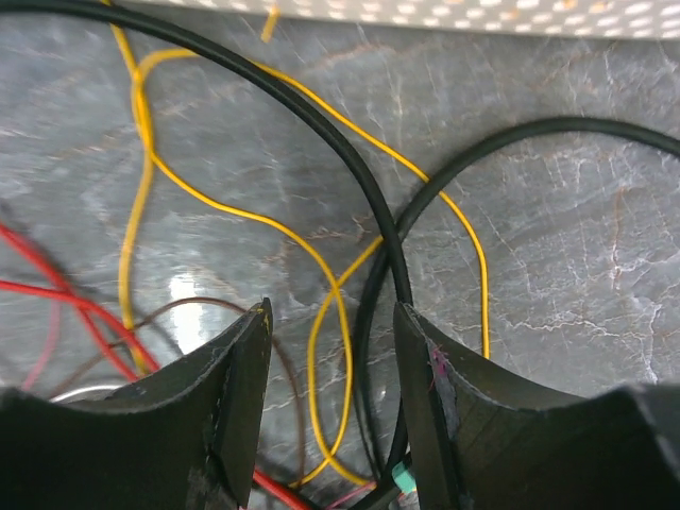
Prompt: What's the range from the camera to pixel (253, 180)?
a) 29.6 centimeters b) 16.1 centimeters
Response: b

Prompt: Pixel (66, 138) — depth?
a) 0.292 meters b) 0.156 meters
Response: b

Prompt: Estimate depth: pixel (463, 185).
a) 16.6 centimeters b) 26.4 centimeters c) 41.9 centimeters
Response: a

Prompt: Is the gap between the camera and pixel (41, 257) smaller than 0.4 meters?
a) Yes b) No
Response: a

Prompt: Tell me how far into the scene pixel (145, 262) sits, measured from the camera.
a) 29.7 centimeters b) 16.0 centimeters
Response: b

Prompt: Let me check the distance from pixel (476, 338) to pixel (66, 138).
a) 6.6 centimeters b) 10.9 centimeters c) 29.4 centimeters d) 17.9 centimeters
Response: d

